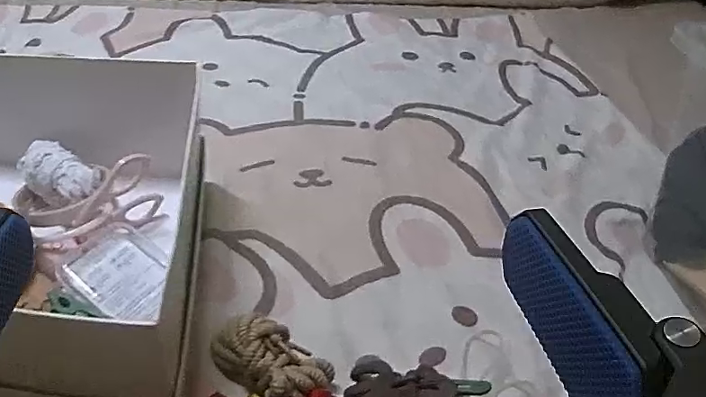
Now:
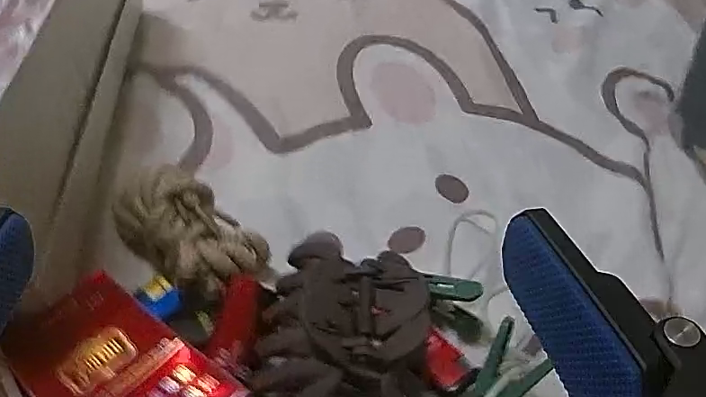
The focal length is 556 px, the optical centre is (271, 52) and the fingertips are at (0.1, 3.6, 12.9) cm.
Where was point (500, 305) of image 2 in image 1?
[505, 396]
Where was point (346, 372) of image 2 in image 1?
out of view
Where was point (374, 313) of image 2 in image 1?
out of view
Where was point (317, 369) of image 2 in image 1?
out of view
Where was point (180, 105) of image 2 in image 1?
[248, 263]
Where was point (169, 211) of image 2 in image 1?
[260, 347]
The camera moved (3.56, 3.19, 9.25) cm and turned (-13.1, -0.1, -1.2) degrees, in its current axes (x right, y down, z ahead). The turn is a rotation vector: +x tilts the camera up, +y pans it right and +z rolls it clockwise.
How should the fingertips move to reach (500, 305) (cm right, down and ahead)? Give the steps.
In image 1: (505, 396)
Lens distortion: too large to triangulate
Estimated depth ≈ 22.7 cm
Right of the camera ≈ 10.8 cm
Down from the camera ≈ 11.9 cm
Offset = (right, down, depth) - fingertips = (10.8, 11.9, 22.7) - (0.1, 3.6, 12.9) = (10.7, 8.3, 9.8) cm
Is that point where the fingertips would close? no
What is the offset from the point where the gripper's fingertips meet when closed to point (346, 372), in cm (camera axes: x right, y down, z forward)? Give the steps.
In image 1: out of view, so can't triangulate
Estimated depth ≈ 15.7 cm
Right of the camera ≈ 2.4 cm
Down from the camera ≈ 10.3 cm
Offset = (right, down, depth) - fingertips = (2.4, 10.3, 15.7) - (0.1, 3.6, 12.9) = (2.3, 6.7, 2.8) cm
Is that point where the fingertips would close? no
